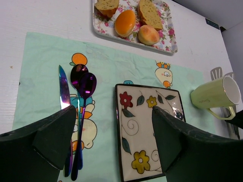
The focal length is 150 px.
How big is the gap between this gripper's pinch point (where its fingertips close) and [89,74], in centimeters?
18.0

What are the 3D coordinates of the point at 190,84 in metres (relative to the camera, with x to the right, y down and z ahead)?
(0.245, -0.027, 0.504)

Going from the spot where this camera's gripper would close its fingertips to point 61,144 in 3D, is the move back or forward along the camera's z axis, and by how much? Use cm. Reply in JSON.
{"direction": "back", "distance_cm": 4.0}

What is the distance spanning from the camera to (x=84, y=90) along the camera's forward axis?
1.015 feet

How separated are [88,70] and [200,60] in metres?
0.455

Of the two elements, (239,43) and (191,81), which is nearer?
(191,81)

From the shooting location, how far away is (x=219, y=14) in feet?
2.272

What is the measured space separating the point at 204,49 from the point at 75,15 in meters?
0.528

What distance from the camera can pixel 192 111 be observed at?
18.44 inches

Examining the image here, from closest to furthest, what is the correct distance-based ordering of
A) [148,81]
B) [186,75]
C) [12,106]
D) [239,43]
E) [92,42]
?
1. [12,106]
2. [92,42]
3. [148,81]
4. [186,75]
5. [239,43]

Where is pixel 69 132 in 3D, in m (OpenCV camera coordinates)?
(-0.042, 0.035, 0.127)

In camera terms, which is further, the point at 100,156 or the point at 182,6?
the point at 182,6

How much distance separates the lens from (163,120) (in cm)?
11.1

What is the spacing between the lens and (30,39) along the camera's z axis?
304mm

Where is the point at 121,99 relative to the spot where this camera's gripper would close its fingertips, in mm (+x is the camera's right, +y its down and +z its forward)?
(12, 0, 195)

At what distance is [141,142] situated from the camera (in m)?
0.344

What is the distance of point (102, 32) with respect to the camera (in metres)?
0.390

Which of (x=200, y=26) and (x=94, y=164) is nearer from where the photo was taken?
(x=94, y=164)

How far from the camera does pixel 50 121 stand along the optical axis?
0.098 m

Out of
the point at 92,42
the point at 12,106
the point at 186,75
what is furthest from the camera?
the point at 186,75

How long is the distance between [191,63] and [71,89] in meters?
0.441

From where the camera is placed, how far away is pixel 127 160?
313 millimetres

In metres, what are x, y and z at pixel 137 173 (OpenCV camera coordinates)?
(0.039, 0.170, 0.311)

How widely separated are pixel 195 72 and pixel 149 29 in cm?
24.7

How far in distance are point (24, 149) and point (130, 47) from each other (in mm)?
397

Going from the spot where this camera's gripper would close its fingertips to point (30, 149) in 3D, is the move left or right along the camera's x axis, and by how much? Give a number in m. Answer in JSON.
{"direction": "left", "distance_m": 0.037}

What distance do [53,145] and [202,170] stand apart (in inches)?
3.35
